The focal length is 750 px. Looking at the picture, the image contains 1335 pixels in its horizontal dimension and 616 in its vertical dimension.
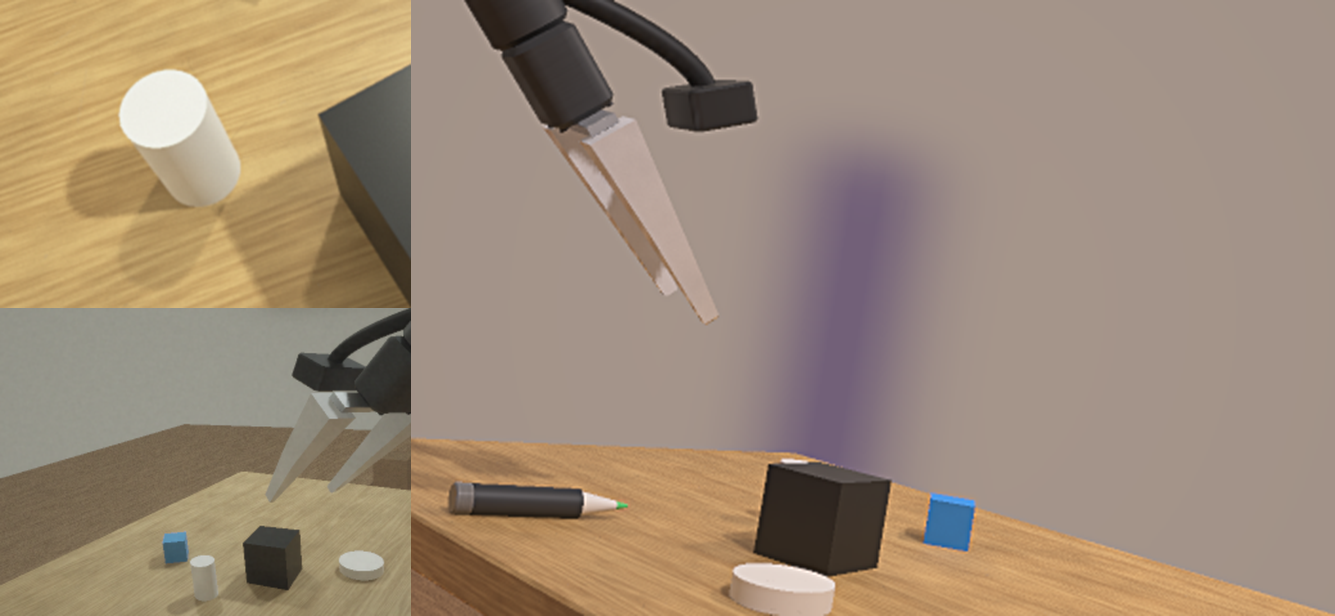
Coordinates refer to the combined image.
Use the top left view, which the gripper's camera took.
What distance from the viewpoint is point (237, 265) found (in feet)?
0.884

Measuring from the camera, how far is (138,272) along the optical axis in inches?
11.01

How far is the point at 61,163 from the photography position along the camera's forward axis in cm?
31.3

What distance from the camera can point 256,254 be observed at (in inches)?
10.61
